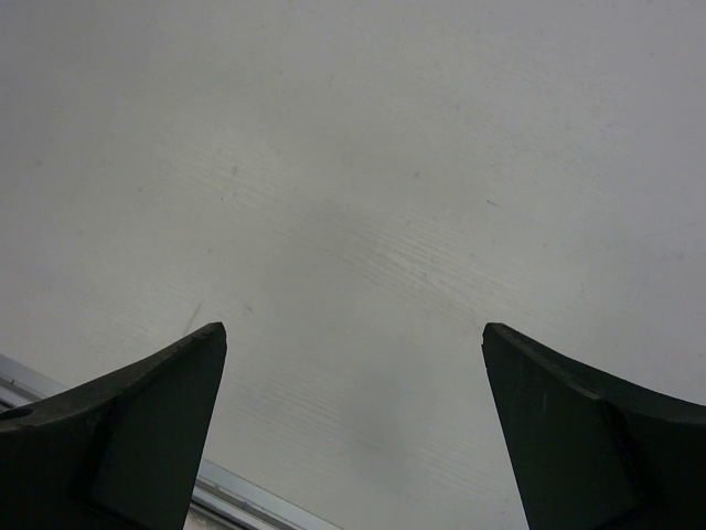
The distance from the camera to the surface at <356, 42> is 35 cm.
The Euclidean distance from the surface at <126, 398> to the metal rail seen at <232, 491> measures 28 cm.
The camera is separated from the metal rail seen at <232, 491> by 32 cm.
The range from the camera to the surface at <453, 104> is 35 cm.
